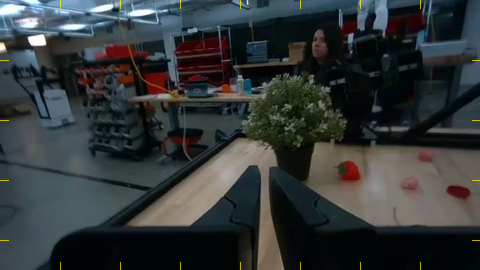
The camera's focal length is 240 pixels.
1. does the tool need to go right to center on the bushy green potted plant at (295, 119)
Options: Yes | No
Yes
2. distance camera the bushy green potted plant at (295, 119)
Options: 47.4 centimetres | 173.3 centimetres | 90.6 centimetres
47.4 centimetres
